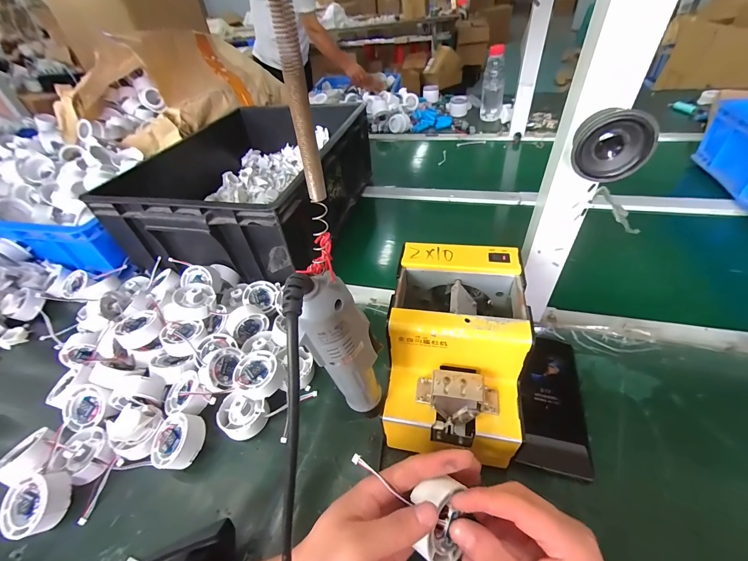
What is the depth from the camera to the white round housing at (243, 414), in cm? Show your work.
Edges: (215, 416), (268, 416)
True size parallel to the image plane: about 6.1 cm
Size in the image = 268 - 215 = 53 px
Focal length: about 320 px
Distance = focal length * true size / size in the image = 320 * 6.1 / 53 = 36.8 cm
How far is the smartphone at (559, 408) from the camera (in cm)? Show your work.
Edges: (564, 341), (554, 473)
True size parallel to the image plane: about 15.0 cm
Size in the image = sqrt((564 - 554)^2 + (473 - 341)^2) = 132 px
Distance = focal length * true size / size in the image = 320 * 15.0 / 132 = 36.4 cm
